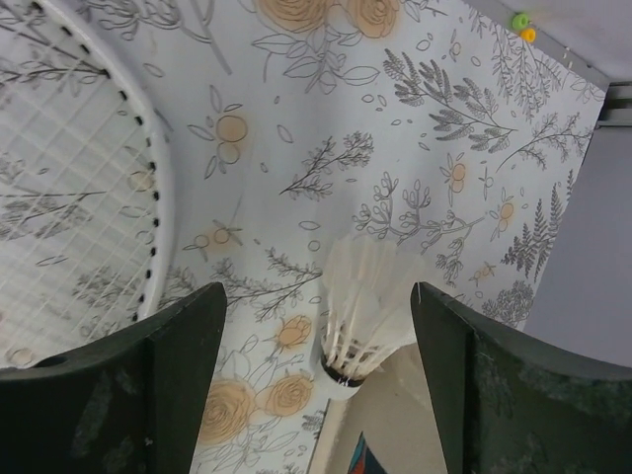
> Which sits further from the lens, the surface at (194, 90) or the surface at (536, 124)?
the surface at (536, 124)
> Tell me the distance between the surface at (194, 90) and the surface at (288, 115).
0.04 metres
> Give me the depth of the surface at (288, 115).
0.17 metres
